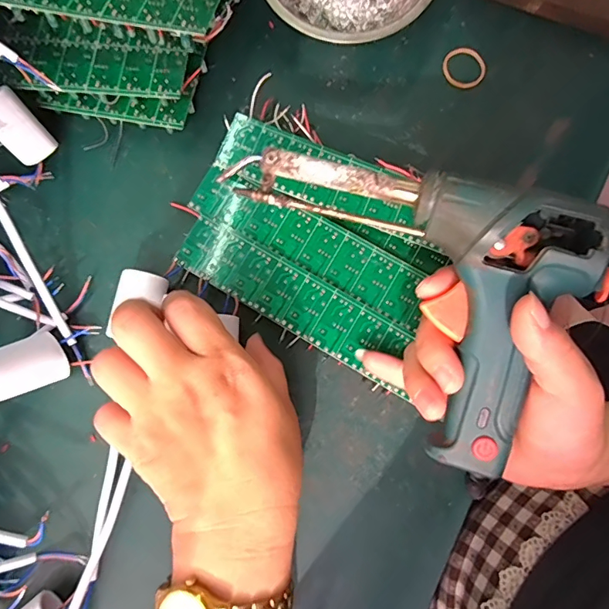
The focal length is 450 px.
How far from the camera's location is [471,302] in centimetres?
22.5

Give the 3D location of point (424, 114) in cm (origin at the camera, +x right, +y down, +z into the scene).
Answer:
(8.8, -14.0, 33.7)

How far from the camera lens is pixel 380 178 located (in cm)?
23.0

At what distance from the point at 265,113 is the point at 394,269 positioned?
0.145 meters

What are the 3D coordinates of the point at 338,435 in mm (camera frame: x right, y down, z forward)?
(22, 84, 290)

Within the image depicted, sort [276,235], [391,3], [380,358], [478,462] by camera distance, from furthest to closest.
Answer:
[391,3] > [276,235] > [380,358] > [478,462]

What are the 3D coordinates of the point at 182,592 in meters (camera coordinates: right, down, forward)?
(-0.051, 0.122, 0.190)

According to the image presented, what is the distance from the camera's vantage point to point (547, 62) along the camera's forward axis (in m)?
0.344

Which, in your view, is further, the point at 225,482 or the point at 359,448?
the point at 359,448

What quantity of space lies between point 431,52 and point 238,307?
0.243m

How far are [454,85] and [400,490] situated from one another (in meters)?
0.292

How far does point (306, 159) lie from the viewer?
23.7 centimetres

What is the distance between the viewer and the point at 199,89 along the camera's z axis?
338 millimetres

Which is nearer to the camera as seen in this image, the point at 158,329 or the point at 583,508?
the point at 158,329

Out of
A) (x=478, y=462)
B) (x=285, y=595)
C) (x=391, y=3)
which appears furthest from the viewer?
(x=391, y=3)

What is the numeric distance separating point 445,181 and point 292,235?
11.3cm

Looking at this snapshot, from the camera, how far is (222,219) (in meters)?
0.301

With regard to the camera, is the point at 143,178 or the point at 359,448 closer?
the point at 359,448

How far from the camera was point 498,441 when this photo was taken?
0.740 feet

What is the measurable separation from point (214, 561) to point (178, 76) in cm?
28.7

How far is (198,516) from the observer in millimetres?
202

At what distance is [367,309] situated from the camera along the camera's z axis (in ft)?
0.952

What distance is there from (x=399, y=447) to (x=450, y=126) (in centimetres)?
23.2
